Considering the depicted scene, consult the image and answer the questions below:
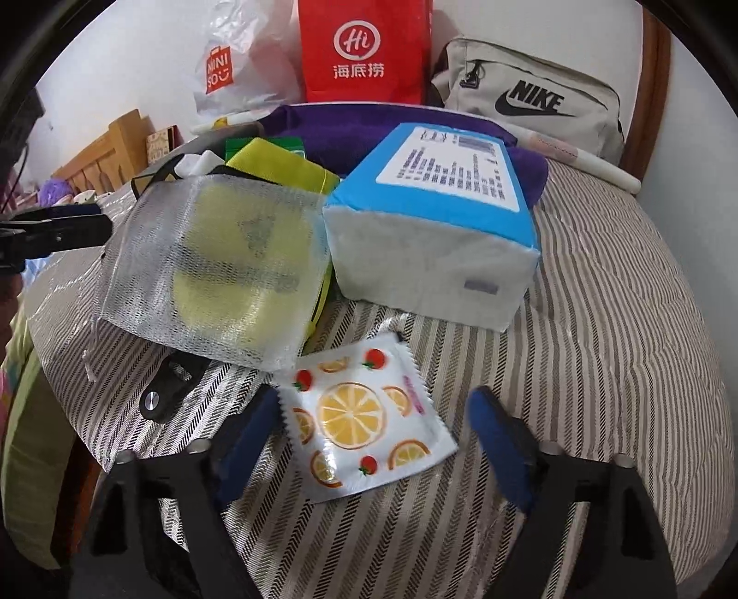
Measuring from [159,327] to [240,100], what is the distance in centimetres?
54.2

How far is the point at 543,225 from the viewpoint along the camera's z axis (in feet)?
0.67

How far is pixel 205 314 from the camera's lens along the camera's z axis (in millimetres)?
102

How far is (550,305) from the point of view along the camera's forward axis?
5.86 inches

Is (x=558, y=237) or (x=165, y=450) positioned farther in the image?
(x=558, y=237)

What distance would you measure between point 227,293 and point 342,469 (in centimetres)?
8.5

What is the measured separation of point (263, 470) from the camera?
96 millimetres

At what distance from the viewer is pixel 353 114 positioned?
357mm

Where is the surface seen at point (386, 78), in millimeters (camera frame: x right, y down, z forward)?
(20, -413, 371)

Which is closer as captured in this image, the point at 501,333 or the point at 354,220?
the point at 354,220

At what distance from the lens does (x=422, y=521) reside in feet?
0.28

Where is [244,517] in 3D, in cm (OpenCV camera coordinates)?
(-5.2, 8.1, 8.3)

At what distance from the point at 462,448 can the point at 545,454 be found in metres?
0.04

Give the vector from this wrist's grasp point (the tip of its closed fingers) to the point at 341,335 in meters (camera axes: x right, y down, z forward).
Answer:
(-0.018, -0.026, 0.009)

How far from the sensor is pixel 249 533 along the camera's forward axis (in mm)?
78

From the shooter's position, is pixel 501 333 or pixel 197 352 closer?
pixel 197 352

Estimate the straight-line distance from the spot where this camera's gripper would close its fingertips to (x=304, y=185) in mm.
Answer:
112

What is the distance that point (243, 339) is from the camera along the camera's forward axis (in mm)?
103

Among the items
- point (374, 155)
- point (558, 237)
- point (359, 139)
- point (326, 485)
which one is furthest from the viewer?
point (359, 139)

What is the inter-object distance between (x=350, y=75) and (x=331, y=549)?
0.60 meters

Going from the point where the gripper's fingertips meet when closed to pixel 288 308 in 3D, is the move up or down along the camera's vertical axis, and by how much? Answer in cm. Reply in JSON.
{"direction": "up", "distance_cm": 3.9}

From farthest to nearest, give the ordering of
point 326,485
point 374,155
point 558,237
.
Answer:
point 558,237
point 374,155
point 326,485

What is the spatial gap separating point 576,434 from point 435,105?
558 millimetres

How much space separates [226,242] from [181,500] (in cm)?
10.5

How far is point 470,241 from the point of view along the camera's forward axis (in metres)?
0.10

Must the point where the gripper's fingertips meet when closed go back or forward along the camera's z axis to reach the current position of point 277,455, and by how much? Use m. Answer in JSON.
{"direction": "back", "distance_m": 0.028}

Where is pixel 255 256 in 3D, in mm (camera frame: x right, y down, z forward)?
(-53, -25, 117)
